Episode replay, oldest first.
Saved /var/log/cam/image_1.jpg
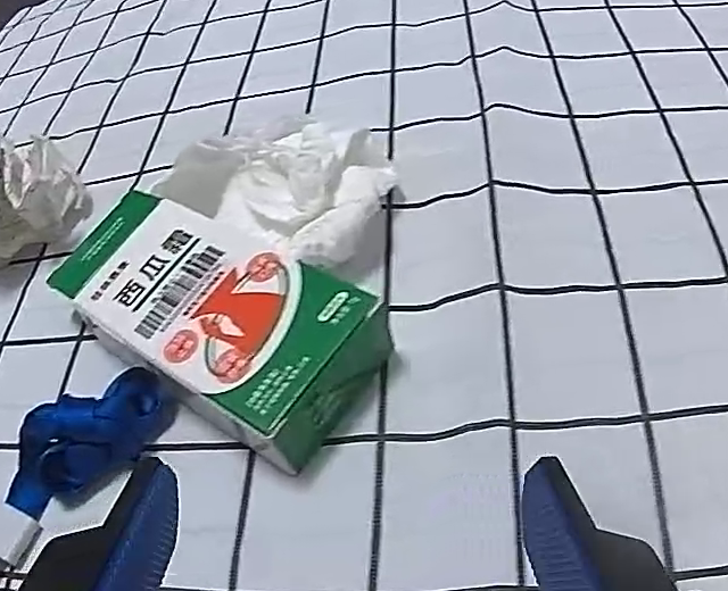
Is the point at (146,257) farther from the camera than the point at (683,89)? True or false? False
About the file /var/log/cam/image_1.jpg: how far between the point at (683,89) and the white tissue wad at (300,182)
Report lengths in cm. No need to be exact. 17 centimetres
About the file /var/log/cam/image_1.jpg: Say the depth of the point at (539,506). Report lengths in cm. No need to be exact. 11 centimetres
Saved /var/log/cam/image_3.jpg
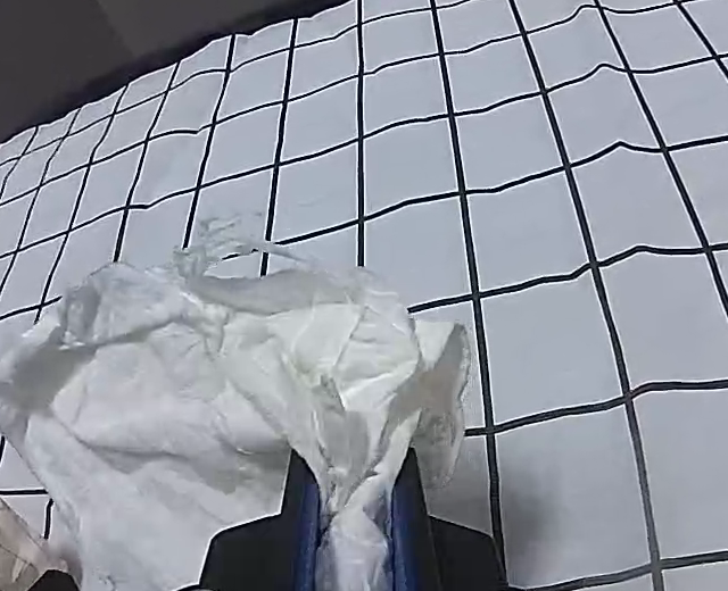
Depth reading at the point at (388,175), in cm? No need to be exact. 27 centimetres
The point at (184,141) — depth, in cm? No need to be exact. 34 centimetres
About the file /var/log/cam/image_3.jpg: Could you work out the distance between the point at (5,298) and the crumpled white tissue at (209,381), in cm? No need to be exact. 24 centimetres
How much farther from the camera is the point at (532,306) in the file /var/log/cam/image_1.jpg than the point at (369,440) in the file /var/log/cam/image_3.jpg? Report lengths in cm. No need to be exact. 10 centimetres
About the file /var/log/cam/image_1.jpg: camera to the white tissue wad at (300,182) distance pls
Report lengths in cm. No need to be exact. 24 centimetres
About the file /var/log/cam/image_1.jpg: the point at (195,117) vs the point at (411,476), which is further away The point at (195,117)
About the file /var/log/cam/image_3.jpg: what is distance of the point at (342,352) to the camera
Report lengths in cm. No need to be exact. 13 centimetres
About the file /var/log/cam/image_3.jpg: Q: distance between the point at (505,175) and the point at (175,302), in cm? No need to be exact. 15 centimetres
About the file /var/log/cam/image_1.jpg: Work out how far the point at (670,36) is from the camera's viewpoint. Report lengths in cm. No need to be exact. 30 centimetres
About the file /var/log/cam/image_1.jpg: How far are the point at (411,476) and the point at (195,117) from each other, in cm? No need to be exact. 22 centimetres
